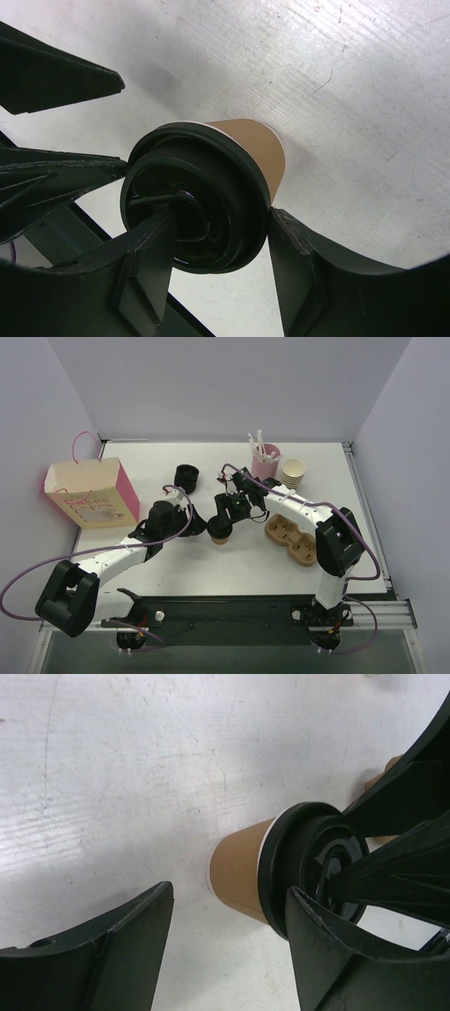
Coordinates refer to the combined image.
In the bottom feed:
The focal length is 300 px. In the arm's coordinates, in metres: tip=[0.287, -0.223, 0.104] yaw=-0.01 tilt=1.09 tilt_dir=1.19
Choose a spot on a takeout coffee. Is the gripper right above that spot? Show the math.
Takeout coffee: at (241, 870)
Spot straight below the gripper: (165, 887)
Error right in the image ~ 0.026 m
Error up in the image ~ 0.011 m
Image right, in the arm's axes = (cos(yaw), sin(yaw)) = (cos(-0.01), sin(-0.01)) = (1.000, -0.010)
Image up, in the arm's axes = (-sin(yaw), cos(yaw)) = (0.010, 1.000)
Move = error right * image right + error up * image up = 0.026 * (1.000, -0.010) + 0.011 * (0.010, 1.000) = (0.026, 0.011) m
New position = tip + move = (0.287, -0.223) + (0.026, 0.011) = (0.313, -0.212) m
Length of the move = sqrt(0.026**2 + 0.011**2) = 0.028 m
Lined up (within 0.02 m)? 0.028 >= 0.02, so no
